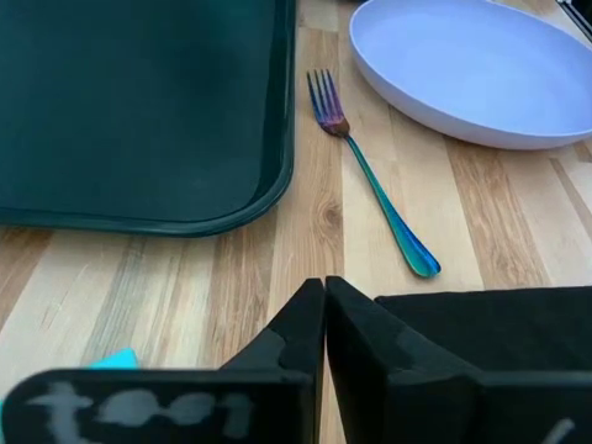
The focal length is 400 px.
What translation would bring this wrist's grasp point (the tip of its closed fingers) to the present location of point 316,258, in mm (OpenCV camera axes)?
(3, 2, 134)

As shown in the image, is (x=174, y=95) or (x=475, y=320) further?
(x=174, y=95)

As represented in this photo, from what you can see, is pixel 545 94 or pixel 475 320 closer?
pixel 475 320

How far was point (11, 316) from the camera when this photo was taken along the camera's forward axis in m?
0.199

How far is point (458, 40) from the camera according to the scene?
0.440m

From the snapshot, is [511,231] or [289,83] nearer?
[511,231]

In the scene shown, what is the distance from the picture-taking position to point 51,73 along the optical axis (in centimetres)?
32.2

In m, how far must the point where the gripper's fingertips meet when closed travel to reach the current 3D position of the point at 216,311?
0.120

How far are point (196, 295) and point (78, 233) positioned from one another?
0.273 feet

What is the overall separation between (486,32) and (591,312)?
1.100 feet

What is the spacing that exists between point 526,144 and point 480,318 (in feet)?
0.516

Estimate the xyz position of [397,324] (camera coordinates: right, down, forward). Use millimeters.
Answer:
(19, 20, 76)

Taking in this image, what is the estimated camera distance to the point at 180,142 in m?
0.290

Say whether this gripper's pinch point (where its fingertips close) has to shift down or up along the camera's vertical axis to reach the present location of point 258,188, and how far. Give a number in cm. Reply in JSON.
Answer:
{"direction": "up", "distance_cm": 4.3}

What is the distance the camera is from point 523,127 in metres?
0.354

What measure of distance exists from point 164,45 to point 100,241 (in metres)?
0.222

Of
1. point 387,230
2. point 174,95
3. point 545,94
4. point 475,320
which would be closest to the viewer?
point 475,320

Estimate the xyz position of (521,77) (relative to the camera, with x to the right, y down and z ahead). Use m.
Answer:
(0.231, -0.149, 0.410)

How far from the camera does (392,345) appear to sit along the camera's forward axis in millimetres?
67

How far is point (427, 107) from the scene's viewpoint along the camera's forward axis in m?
0.309

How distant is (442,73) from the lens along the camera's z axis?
39.6 cm

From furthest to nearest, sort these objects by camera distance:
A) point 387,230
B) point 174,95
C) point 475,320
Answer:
point 174,95 → point 387,230 → point 475,320

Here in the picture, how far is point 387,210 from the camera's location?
271 mm

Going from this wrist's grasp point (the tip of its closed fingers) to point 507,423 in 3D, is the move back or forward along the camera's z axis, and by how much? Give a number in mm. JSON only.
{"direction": "back", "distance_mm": 73}

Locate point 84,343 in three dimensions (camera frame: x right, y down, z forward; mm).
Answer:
(-105, 60, 195)

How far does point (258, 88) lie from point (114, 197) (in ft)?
0.519

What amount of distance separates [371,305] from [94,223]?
178 millimetres
